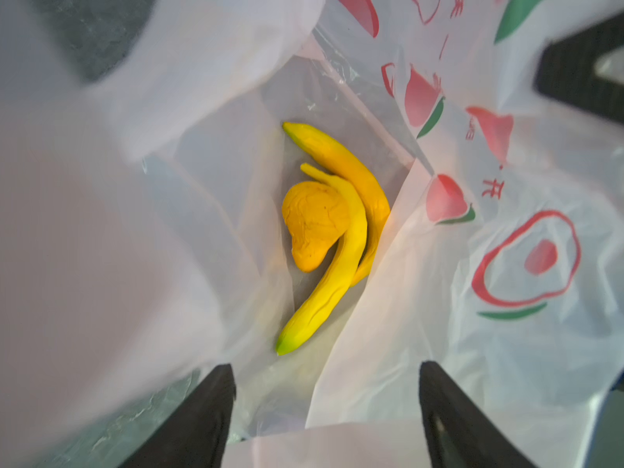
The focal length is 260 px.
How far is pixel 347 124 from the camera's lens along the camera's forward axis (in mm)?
322

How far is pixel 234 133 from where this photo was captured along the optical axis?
284 mm

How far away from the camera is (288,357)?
0.908 feet

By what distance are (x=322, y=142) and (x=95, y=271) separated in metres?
0.242

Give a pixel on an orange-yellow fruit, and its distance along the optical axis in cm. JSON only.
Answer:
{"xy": [315, 218], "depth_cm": 24.6}

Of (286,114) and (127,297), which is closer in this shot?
(127,297)

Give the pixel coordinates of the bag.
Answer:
[510,344]

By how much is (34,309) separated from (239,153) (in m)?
0.214

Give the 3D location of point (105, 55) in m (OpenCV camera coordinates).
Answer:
(-0.198, -0.160, 0.258)

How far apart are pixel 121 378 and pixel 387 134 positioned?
14.60 inches

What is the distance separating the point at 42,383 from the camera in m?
0.223

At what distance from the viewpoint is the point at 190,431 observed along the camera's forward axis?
0.067 m

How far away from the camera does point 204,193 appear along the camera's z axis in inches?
10.62

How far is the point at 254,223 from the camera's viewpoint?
280mm

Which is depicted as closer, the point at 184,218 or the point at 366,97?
the point at 184,218

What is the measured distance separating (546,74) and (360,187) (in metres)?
0.200

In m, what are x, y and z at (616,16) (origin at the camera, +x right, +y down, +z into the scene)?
(0.094, -0.063, 0.076)

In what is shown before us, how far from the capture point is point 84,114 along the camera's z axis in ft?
0.815
